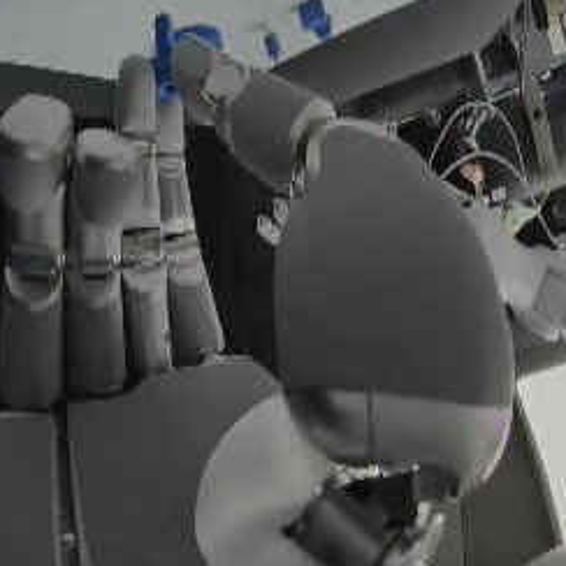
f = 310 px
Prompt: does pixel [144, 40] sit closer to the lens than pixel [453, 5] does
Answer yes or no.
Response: yes

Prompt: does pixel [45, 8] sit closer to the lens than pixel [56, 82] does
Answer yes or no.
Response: yes

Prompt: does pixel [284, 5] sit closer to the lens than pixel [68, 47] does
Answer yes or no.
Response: no

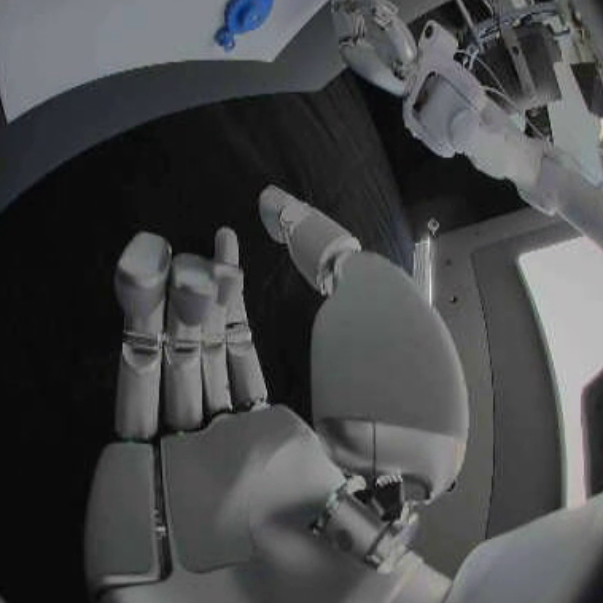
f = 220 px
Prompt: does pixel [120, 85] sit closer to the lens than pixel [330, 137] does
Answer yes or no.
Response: yes

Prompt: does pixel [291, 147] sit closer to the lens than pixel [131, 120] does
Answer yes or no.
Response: no

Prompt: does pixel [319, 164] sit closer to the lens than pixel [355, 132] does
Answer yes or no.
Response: yes

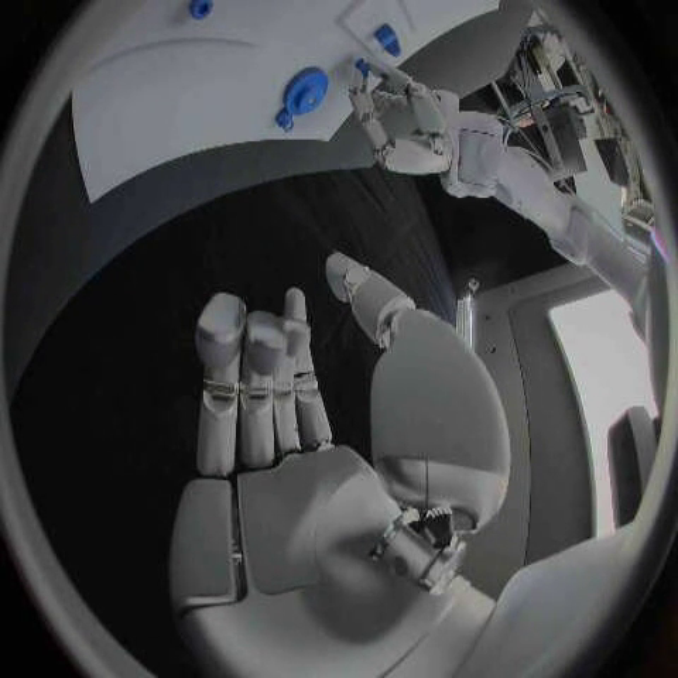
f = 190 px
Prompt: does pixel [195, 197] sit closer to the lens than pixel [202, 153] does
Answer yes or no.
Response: no

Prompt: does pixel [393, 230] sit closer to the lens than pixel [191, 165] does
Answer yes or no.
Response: no

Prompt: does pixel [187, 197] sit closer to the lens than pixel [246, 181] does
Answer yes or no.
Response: yes

